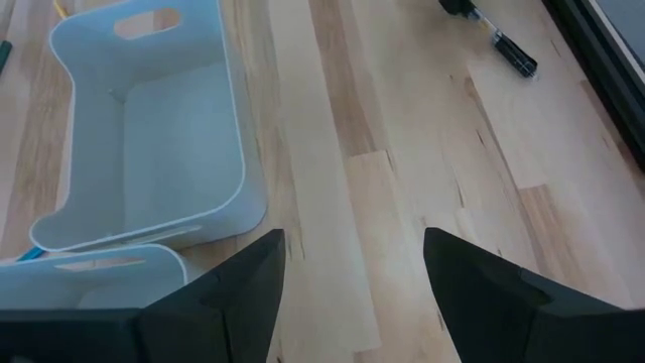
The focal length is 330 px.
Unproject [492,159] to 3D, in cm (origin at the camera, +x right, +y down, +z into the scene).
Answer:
(14.0, -2.0, 27.0)

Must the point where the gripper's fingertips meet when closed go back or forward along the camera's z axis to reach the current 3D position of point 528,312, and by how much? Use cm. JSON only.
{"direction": "back", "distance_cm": 5.0}

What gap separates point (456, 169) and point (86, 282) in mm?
303

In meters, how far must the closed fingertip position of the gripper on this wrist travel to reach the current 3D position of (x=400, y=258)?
0.154

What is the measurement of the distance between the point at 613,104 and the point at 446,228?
17.8cm

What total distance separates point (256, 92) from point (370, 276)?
20.1cm

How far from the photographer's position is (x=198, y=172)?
0.291 metres

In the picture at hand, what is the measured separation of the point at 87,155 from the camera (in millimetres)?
258

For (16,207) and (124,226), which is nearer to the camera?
(124,226)

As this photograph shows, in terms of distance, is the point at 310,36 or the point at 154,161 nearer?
the point at 154,161

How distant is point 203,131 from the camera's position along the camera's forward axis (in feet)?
1.002

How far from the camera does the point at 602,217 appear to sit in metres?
0.246

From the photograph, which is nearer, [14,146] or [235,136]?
[235,136]

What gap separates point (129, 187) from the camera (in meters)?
0.291

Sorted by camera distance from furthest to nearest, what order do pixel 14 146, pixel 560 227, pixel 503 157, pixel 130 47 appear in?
pixel 14 146 > pixel 130 47 > pixel 503 157 > pixel 560 227

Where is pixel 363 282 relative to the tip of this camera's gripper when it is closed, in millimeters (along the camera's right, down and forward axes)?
(19, 56, 138)

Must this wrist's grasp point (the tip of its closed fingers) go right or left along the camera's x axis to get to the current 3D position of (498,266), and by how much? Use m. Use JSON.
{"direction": "right", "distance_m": 0.030}

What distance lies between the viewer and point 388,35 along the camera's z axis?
1.068ft

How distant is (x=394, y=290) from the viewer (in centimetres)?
24.3

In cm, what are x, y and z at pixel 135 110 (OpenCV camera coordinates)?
(-18.5, -7.3, 31.9)

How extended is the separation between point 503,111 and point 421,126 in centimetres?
7.2

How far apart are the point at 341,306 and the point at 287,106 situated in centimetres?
18.3

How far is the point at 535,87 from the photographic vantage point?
28.9 cm

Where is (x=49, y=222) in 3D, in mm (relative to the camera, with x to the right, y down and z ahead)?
(-178, 25, 209)

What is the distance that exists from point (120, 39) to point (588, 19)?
0.417 meters

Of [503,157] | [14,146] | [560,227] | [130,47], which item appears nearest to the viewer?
[560,227]

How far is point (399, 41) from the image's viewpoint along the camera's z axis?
321mm
